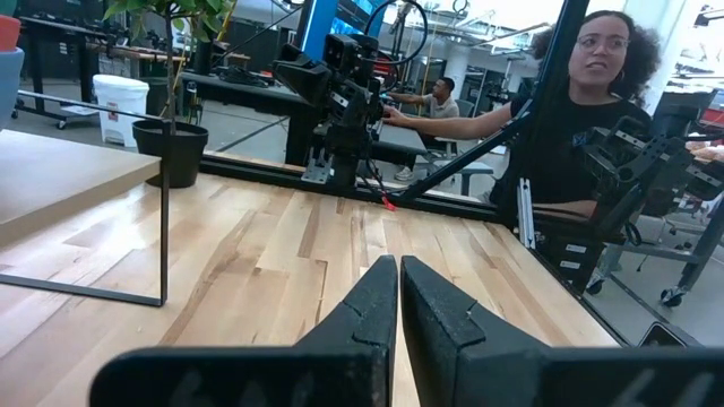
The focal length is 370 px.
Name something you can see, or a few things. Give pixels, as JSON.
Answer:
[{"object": "person", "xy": [588, 102]}]

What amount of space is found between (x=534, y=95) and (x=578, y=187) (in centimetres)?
27.3

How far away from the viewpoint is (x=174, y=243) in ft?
1.54

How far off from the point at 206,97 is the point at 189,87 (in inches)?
2.91

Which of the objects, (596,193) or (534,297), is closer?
(534,297)

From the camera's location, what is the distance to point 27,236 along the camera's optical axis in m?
0.19

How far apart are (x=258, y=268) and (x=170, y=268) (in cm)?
9.8

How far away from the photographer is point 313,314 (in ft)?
1.28

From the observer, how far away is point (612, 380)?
3.6 centimetres

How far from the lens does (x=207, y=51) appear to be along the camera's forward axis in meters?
1.12

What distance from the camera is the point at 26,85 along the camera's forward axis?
4018 mm

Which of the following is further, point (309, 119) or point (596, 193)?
point (309, 119)

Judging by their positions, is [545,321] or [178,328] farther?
[545,321]

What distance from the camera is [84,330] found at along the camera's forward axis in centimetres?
31.1

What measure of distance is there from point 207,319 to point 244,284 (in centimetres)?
7.0

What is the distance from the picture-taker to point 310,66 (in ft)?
2.10

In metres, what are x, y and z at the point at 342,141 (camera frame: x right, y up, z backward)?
(-0.045, 0.128, -0.716)

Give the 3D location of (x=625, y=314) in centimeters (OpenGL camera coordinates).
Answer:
(170.3, -70.4, -237.9)
